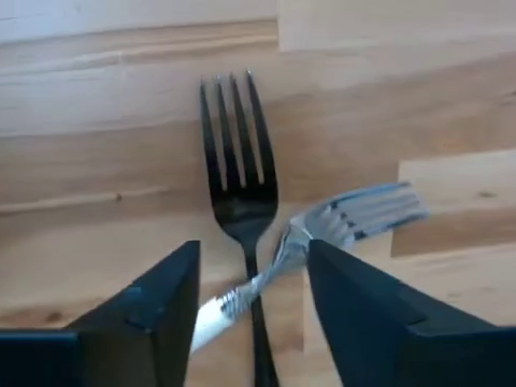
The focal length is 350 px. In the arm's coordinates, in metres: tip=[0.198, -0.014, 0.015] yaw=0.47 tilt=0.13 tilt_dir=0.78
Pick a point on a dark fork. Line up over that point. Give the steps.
Dark fork: pixel (243, 202)
Going straight down, the gripper lands at: (244, 225)
Gap right in the picture ≈ -0.001 m
Gap up in the picture ≈ 0.009 m
Picture right, in the arm's axes = (cos(yaw), sin(yaw)) = (cos(0.47), sin(0.47)) = (0.892, 0.453)
Picture up, in the arm's axes = (-sin(yaw), cos(yaw)) = (-0.453, 0.892)
Move = gap right · picture right + gap up · picture up = -0.001 · (0.892, 0.453) + 0.009 · (-0.453, 0.892) = (-0.005, 0.008) m
Goal = tip + move = (0.198, -0.014) + (-0.005, 0.008) = (0.193, -0.006) m
Distance to move = √((-0.005)² + 0.008²) = 0.009 m
Lined up to begin with (within 0.02 m)? 0.009 < 0.02, so yes
